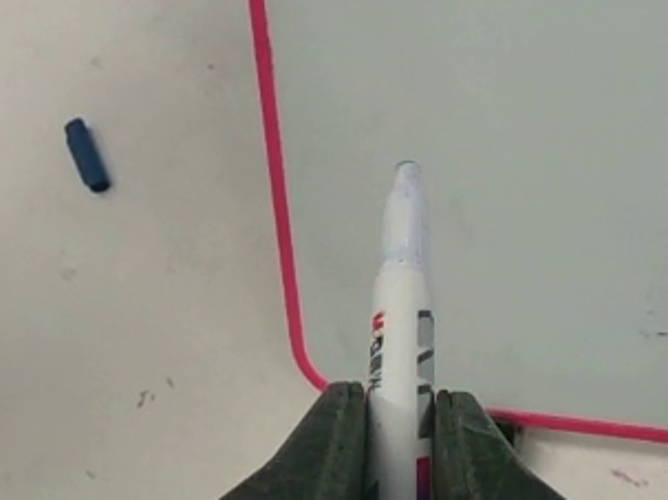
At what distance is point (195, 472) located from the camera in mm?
449

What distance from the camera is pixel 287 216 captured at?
40.2cm

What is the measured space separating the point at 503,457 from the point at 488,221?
0.265m

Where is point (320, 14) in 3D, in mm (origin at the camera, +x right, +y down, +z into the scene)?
(-4, -87, 359)

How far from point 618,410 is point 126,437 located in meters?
0.237

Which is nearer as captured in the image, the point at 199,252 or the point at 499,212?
the point at 499,212

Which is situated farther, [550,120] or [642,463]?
[642,463]

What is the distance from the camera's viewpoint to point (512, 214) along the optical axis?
1.185 feet

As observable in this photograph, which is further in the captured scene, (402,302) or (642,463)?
(642,463)

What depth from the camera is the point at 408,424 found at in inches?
5.06

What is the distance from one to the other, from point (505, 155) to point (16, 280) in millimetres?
287

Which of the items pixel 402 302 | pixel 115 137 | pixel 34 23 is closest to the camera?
pixel 402 302

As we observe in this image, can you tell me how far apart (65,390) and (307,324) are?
0.475ft

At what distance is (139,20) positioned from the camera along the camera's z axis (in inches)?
21.20

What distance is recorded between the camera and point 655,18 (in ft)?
1.052

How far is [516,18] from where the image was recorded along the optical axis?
0.336 metres

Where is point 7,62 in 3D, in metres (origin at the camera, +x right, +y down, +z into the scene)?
(-0.183, -0.106, 0.563)

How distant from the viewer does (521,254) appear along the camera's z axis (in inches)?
14.34

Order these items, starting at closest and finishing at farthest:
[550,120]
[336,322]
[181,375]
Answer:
[550,120]
[336,322]
[181,375]

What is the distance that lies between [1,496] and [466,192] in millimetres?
285

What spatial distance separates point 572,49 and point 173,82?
0.249 meters

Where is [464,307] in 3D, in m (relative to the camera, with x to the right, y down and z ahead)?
(0.053, 0.023, 0.380)

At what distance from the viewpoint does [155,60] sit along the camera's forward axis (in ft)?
1.727
